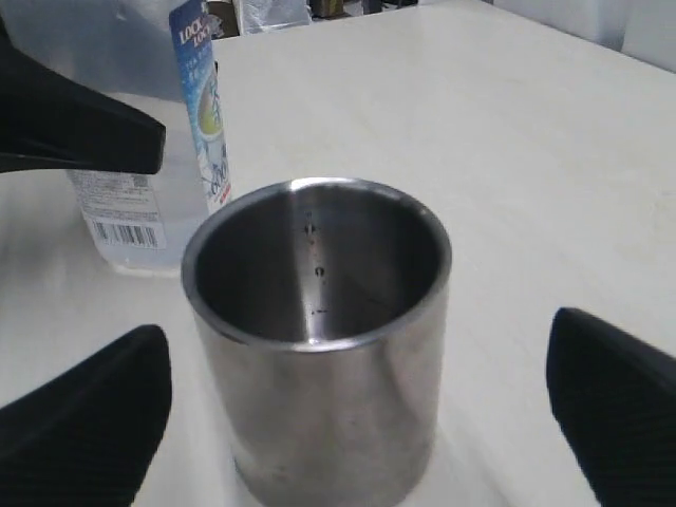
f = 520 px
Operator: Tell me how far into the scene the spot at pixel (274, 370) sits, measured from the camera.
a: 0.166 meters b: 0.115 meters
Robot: b
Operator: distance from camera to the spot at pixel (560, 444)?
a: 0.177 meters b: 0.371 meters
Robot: a
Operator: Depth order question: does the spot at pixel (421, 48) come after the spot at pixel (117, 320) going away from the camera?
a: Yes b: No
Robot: a
